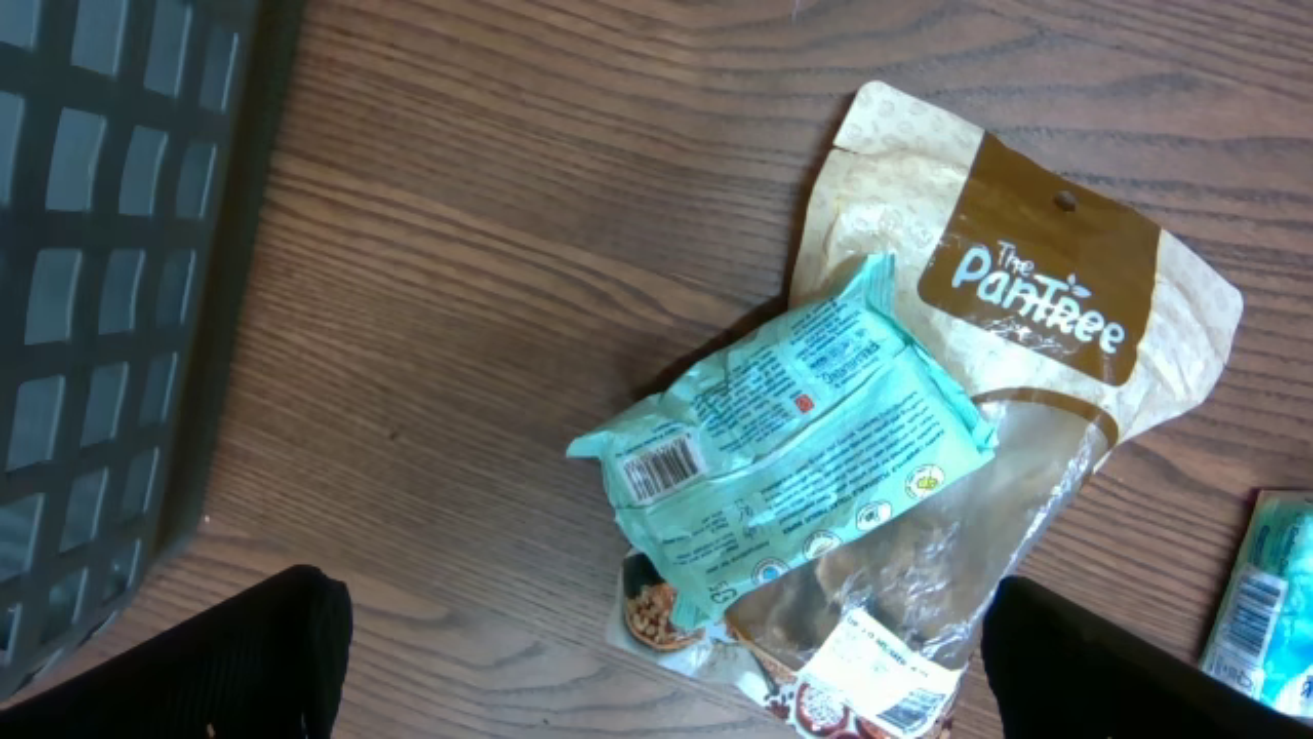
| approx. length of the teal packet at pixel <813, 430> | 11.3 cm. |
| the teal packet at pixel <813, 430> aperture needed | 7.3 cm. |
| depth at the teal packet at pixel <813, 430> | 21.5 cm. |
